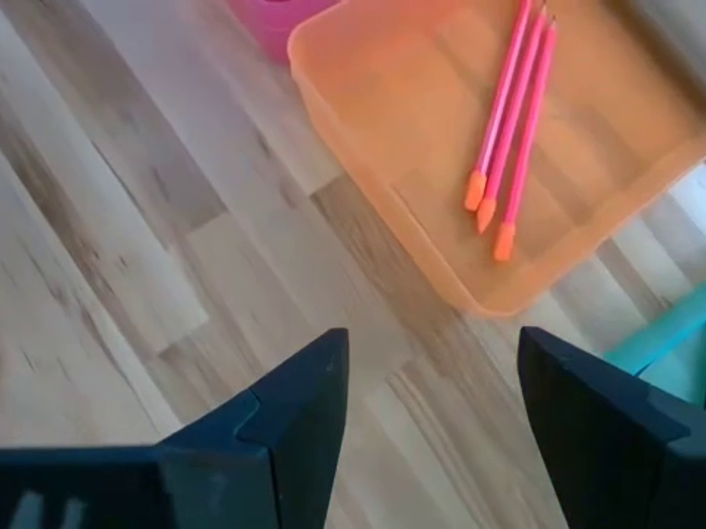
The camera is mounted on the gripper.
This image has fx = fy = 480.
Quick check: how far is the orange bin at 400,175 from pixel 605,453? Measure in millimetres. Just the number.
257
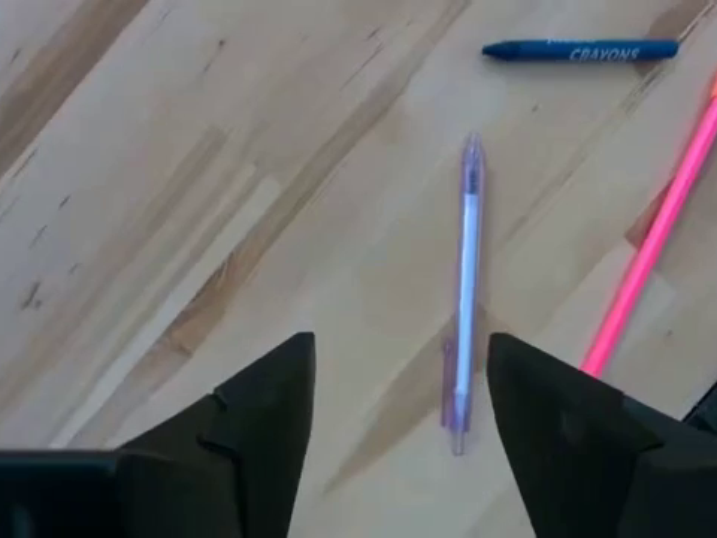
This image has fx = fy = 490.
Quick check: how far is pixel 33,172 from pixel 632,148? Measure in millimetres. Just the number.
261
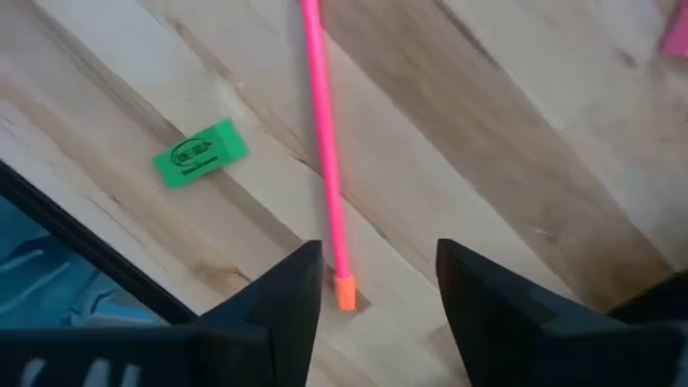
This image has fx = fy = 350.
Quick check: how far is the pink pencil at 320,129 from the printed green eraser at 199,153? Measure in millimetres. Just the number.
66
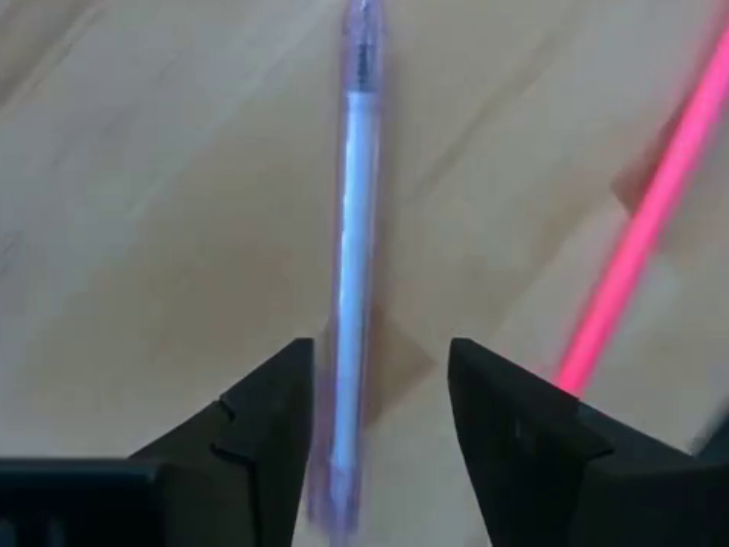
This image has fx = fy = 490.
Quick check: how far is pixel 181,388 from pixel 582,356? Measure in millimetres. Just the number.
115
